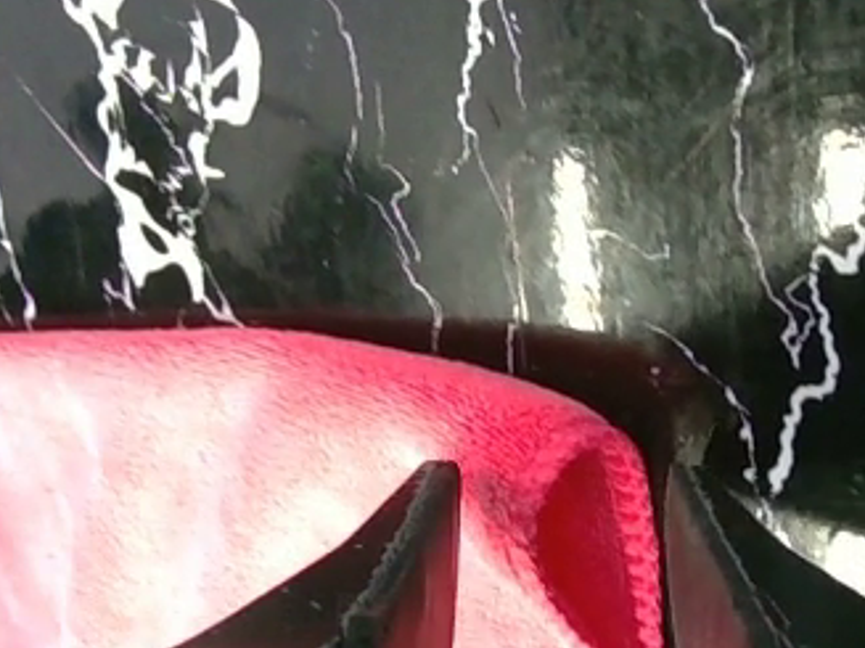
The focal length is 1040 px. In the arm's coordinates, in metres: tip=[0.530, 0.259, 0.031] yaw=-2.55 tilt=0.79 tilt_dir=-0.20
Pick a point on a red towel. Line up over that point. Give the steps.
Red towel: at (91, 493)
Where the gripper would land: (601, 462)
Error right in the picture: about -0.150 m
Error up in the picture: about -0.048 m
Picture right, in the arm's axes = (cos(yaw), sin(yaw)) = (cos(-2.55), sin(-2.55)) = (-0.830, -0.558)
Picture up, in the arm's axes = (-sin(yaw), cos(yaw)) = (0.558, -0.830)
Move = error right * picture right + error up * picture up = -0.150 * (-0.830, -0.558) + (-0.048) * (0.558, -0.830) = (0.098, 0.124) m
New position = tip + move = (0.530, 0.259) + (0.098, 0.124) = (0.628, 0.383) m
Length of the move = sqrt(0.098^2 + 0.124^2) = 0.158 m
Lined up already (within 0.02 m)? 0.158 >= 0.02, so no
